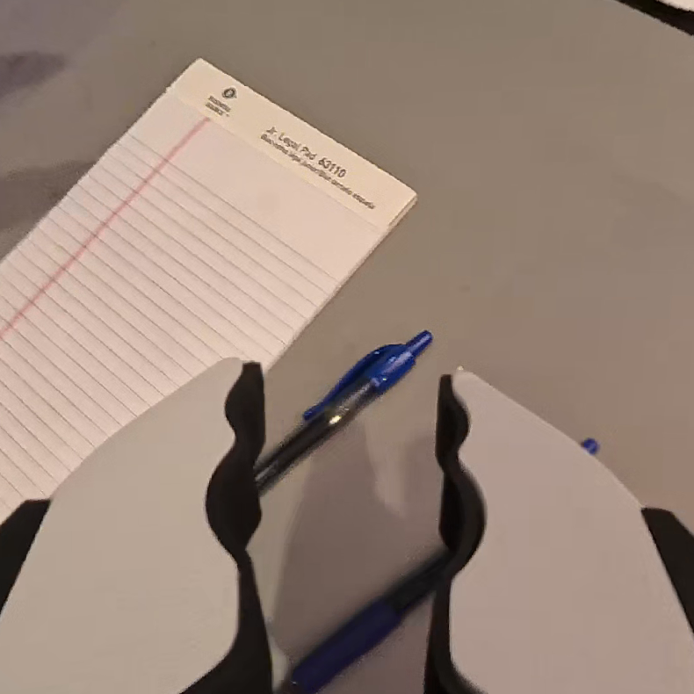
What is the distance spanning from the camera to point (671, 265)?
0.870 ft

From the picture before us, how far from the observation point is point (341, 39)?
0.334m

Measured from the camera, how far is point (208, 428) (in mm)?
106

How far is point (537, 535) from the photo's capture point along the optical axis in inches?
3.36

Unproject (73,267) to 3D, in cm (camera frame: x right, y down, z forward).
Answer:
(-11.7, -3.1, 30.7)

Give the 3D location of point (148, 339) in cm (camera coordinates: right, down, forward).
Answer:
(-8.0, -0.1, 28.7)

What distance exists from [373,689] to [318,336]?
13.0cm

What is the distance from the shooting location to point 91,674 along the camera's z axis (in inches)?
2.60

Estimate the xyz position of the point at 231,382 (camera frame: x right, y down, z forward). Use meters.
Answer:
(-0.019, 0.007, 0.117)

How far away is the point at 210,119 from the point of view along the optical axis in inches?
12.83

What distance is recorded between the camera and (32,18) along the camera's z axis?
373mm

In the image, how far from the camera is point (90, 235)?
1.025 feet

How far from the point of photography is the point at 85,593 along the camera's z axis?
0.247 ft
